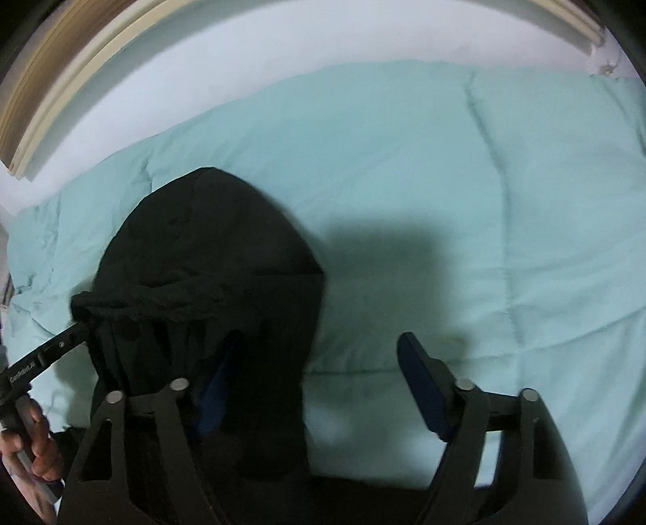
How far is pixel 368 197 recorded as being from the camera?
209 mm

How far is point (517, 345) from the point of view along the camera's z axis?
5.88 inches

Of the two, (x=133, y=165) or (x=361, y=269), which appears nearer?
(x=361, y=269)

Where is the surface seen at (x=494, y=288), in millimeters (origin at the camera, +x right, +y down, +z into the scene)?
(142, 16, 169)

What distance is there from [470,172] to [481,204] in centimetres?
3.3

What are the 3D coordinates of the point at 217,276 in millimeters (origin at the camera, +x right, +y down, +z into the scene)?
(-77, 4, 171)

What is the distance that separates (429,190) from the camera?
19.7 centimetres

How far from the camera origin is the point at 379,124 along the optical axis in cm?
21.9

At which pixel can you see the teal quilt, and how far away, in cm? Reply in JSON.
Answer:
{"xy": [464, 202], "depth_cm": 18.7}

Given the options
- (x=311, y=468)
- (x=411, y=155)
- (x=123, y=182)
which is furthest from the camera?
(x=123, y=182)

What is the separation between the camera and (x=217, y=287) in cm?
16.7

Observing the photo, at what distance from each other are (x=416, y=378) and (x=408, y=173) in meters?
0.178

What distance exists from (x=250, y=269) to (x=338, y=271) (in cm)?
7.2

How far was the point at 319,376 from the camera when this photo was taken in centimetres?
18.1

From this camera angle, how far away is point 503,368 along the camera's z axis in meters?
0.147

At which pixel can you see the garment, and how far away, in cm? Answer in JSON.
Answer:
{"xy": [210, 250], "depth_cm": 18.4}

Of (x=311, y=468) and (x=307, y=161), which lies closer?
(x=311, y=468)

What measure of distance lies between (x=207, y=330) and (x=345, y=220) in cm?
14.2

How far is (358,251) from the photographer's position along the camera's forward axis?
0.665 feet
